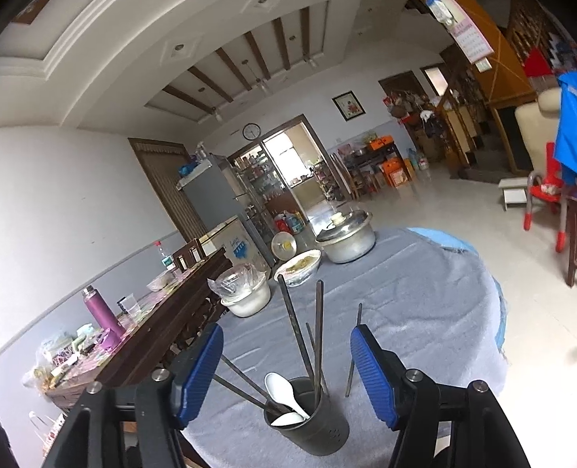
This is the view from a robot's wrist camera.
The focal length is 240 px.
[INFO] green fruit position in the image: no green fruit visible
